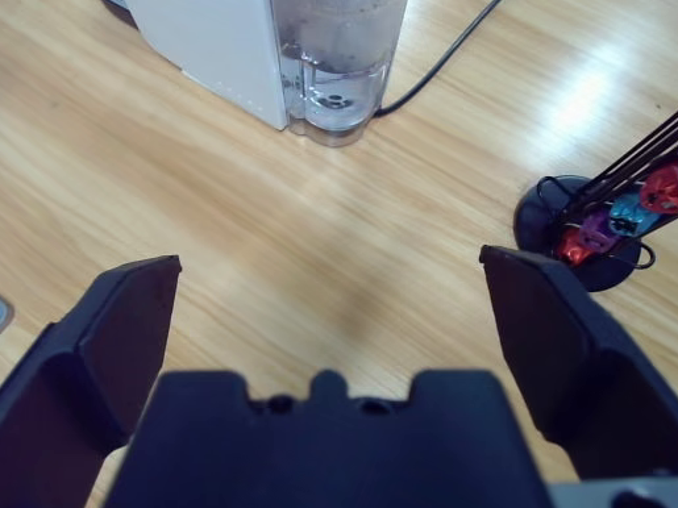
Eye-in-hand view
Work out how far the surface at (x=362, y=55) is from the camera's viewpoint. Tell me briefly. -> The depth of the surface at (x=362, y=55) is 28.5cm.
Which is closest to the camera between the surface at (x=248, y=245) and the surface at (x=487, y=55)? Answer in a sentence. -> The surface at (x=248, y=245) and the surface at (x=487, y=55) differ in depth, and the closer of them is the surface at (x=248, y=245).
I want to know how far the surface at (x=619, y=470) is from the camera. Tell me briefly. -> The surface at (x=619, y=470) lies at roughly 6.8cm from the camera.
